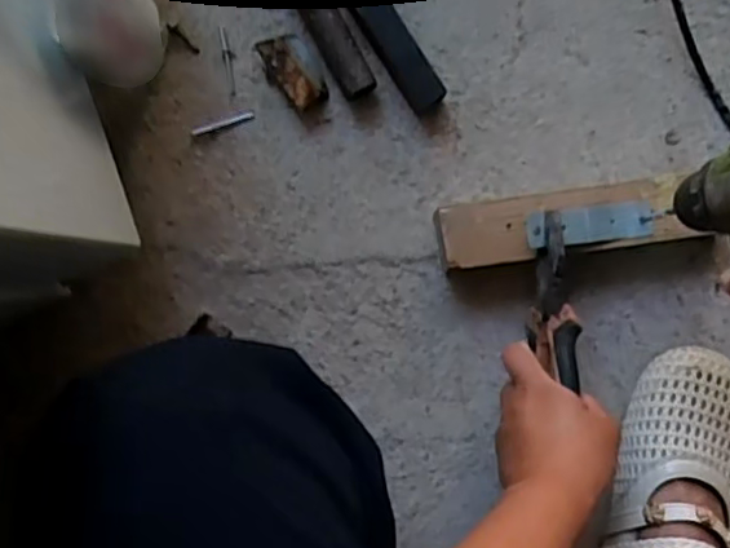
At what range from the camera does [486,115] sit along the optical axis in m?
0.611

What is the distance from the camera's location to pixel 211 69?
0.599 meters

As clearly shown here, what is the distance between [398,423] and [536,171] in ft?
0.742

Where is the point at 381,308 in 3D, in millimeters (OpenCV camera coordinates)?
(13, 27, 610)

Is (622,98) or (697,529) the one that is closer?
(697,529)

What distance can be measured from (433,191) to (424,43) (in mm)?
115

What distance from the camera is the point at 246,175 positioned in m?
0.601

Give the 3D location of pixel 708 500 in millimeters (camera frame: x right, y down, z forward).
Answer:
(244, 161, 553)

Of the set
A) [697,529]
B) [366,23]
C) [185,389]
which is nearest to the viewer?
[185,389]

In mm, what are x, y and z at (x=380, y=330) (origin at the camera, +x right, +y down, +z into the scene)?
(12, 44, 611)

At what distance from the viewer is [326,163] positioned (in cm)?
60.3

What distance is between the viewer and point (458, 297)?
0.609m

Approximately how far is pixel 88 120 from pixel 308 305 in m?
0.206

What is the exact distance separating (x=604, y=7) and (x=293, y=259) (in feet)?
1.038

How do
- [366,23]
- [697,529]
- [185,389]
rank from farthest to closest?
[366,23]
[697,529]
[185,389]

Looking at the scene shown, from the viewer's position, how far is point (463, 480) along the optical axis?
24.15 inches

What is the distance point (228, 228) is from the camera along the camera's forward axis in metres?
0.602

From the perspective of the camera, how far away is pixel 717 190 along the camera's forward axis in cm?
42.7

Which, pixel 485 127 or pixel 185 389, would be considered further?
pixel 485 127

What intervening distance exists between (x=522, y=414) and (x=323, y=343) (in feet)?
0.556

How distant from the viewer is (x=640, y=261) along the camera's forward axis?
61.5cm

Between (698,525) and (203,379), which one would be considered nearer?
(203,379)

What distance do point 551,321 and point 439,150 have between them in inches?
6.37
